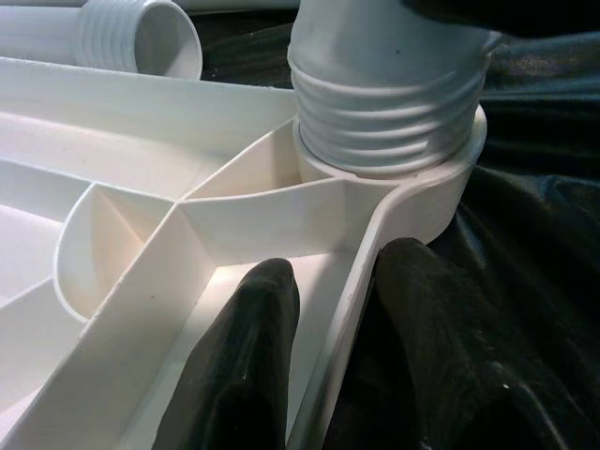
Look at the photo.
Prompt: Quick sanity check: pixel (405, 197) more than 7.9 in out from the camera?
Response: no

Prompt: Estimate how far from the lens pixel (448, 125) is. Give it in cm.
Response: About 9.2 cm.

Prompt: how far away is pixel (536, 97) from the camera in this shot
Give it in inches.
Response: About 6.0 in from the camera.

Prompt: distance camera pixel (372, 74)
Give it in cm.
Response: 8.2 cm from the camera.

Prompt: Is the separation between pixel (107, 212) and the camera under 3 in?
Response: no

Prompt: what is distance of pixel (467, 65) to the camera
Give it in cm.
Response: That's 8.1 cm.

